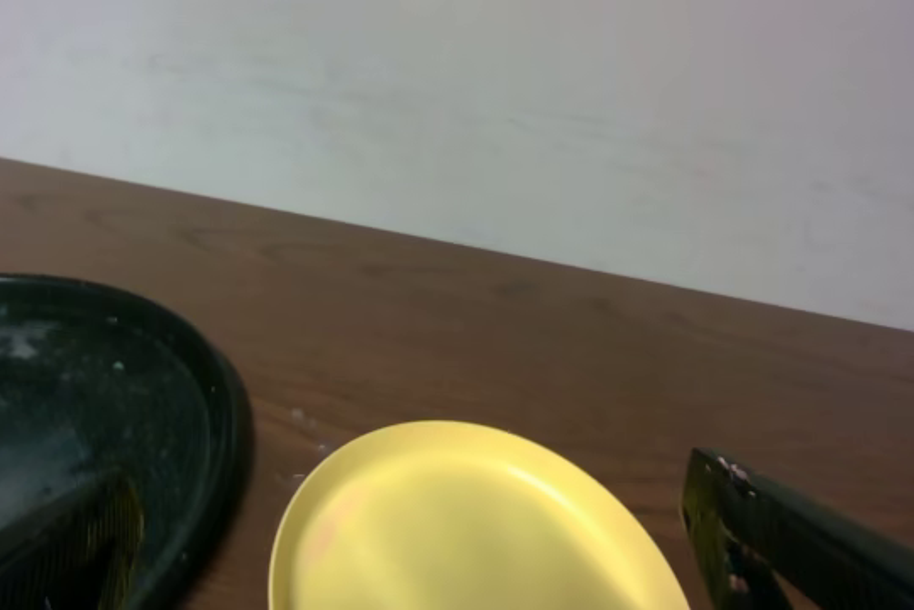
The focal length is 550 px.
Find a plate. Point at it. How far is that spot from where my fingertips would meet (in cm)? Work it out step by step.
Where the fingertips would meet: at (393, 504), depth ≈ 9.5 cm
Plate: at (445, 517), depth ≈ 28.5 cm
Forward = object depth - fingertip depth = 28.5 - 9.5 = 19.0 cm
Right of the fingertips ≈ 2.7 cm
Down from the fingertips ≈ 7.7 cm
Straight-line distance = √(forward² + right² + down²) = √(19.0² + 2.7² + 7.7²) = 20.7 cm
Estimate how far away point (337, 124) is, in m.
0.59
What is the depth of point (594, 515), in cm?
28.6
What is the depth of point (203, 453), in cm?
30.6
